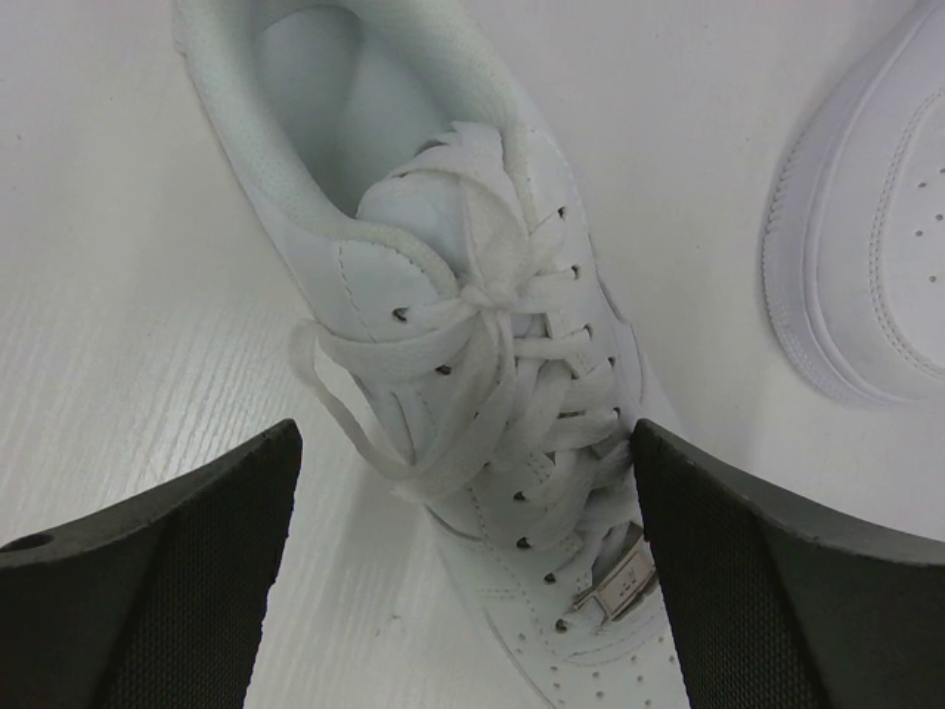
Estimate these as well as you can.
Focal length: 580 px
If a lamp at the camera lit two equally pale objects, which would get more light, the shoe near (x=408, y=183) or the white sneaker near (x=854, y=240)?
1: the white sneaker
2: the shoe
2
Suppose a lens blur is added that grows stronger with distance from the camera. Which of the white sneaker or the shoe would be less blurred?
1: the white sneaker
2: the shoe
2
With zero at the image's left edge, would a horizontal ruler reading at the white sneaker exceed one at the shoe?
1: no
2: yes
2
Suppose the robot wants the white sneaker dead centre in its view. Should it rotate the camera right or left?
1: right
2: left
1
